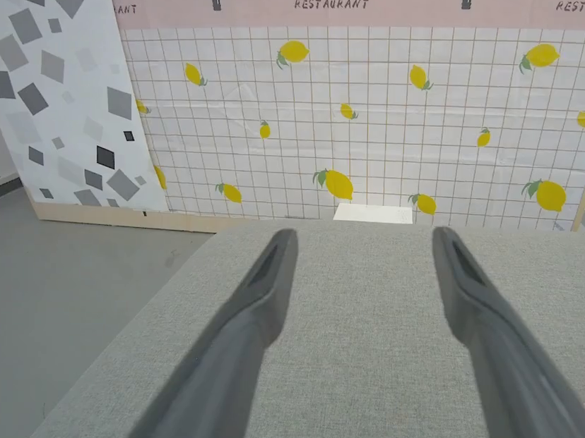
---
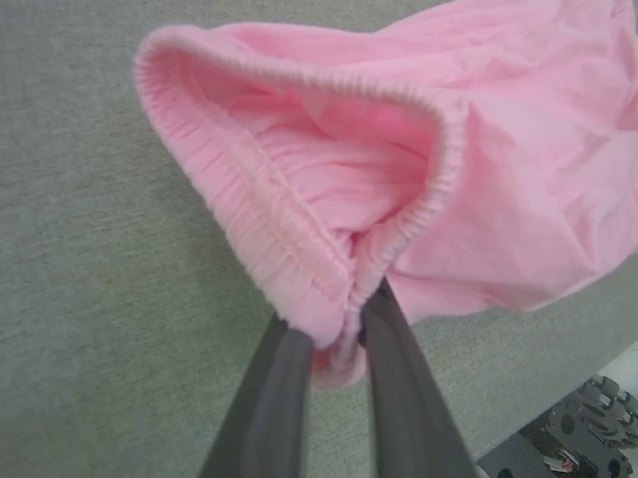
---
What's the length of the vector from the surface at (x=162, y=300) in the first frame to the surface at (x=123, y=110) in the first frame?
Approximately 29.7 inches.
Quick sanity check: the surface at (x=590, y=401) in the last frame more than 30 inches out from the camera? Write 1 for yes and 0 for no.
0
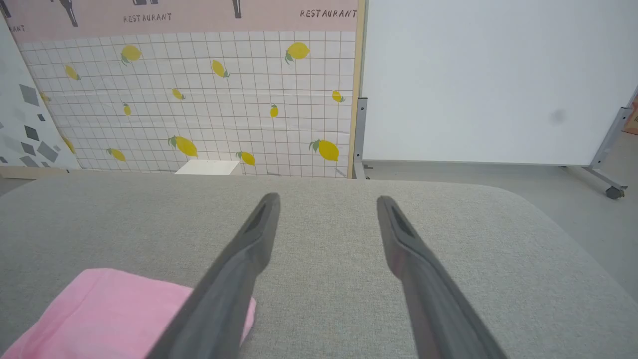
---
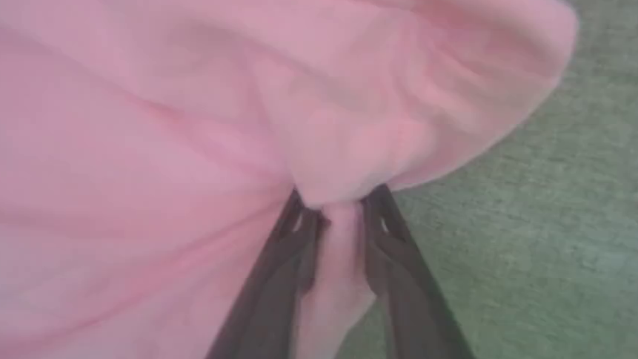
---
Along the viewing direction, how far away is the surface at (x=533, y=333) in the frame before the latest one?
That's 8.9 inches.
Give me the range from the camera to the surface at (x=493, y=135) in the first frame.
About 29.2 inches from the camera.
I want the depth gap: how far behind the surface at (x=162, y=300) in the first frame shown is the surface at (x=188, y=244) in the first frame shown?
Just about 27.5 inches.
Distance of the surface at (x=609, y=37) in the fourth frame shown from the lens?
2.5 inches from the camera.
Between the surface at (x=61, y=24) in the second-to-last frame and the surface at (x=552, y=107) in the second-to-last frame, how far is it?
They're about 66.5 inches apart.
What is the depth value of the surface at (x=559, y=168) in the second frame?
6.8 inches, roughly.
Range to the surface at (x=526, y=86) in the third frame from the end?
The camera is 7.2 inches from the surface at (x=526, y=86) in the third frame from the end.
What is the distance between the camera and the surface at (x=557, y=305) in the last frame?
Close to 3.3 inches.
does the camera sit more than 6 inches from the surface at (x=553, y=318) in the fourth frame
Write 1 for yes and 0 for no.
0
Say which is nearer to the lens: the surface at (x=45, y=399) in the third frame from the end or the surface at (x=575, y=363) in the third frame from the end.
The surface at (x=45, y=399) in the third frame from the end, by the look of it.
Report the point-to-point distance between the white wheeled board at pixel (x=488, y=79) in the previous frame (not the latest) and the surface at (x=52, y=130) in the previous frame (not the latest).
Looks like 65.0 inches.
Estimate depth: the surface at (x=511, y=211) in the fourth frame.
3.2 inches from the camera.
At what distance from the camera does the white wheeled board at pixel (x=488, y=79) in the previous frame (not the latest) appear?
33.1 inches or so.
